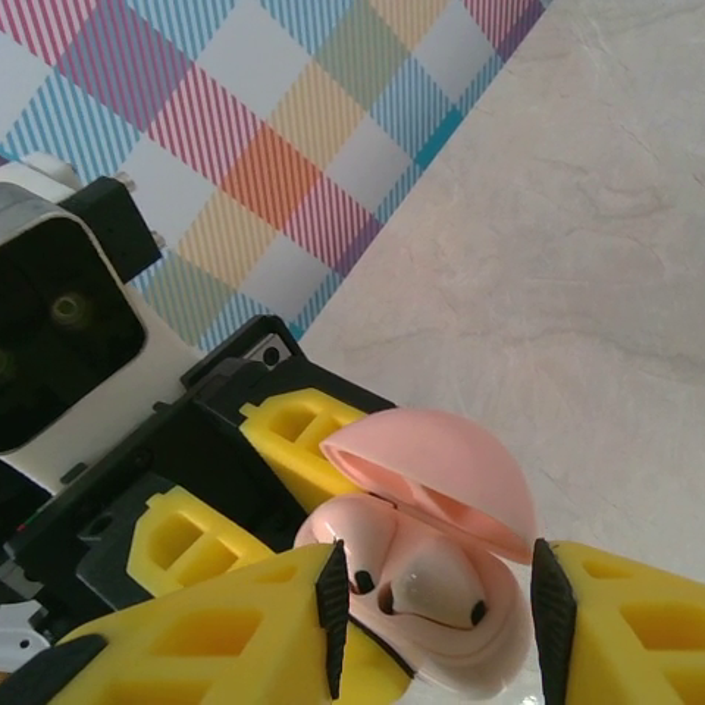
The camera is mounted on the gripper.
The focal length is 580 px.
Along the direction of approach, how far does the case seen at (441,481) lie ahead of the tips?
The approach depth from the fingertips to the case seen at (441,481) is about 1.0 cm.
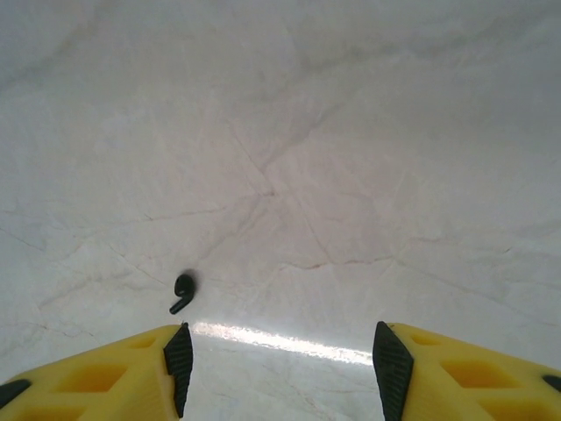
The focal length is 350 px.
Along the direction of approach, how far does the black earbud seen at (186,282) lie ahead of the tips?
The approach depth from the fingertips to the black earbud seen at (186,282) is about 12.5 cm.
